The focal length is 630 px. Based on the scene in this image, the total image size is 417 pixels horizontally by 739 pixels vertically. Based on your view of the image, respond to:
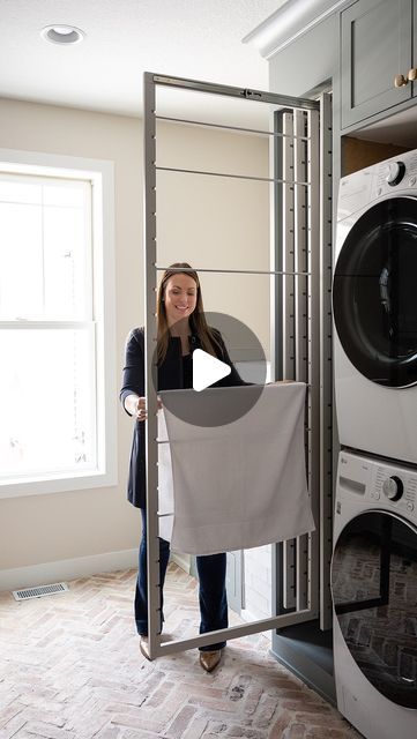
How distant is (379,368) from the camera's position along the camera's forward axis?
1871 millimetres

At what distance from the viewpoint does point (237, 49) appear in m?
2.62

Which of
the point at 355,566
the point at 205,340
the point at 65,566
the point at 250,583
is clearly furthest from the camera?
the point at 65,566

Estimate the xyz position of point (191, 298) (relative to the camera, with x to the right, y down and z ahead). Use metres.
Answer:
(-0.07, -0.27, 2.40)

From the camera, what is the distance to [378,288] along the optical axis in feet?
6.17

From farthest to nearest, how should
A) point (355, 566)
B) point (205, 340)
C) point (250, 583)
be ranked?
1. point (250, 583)
2. point (205, 340)
3. point (355, 566)

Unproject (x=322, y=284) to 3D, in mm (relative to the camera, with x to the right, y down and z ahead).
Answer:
(417, -309, 2299)

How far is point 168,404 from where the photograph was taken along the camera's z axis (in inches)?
79.7

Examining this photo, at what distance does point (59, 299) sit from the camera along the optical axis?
3512 millimetres

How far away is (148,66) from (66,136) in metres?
0.72

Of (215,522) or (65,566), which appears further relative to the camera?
(65,566)

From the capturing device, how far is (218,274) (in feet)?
12.2

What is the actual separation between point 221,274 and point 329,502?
1798mm

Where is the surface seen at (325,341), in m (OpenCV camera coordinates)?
(0.43, -0.10, 2.31)

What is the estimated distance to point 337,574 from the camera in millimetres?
2053

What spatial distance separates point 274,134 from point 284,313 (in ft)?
2.16

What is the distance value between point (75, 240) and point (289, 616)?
7.48 feet

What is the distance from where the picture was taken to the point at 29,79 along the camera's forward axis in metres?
2.93

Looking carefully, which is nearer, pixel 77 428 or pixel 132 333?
pixel 132 333

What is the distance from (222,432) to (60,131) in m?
2.06

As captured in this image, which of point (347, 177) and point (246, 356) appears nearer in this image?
point (347, 177)

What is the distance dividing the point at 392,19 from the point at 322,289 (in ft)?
2.86

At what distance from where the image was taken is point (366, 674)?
6.41ft
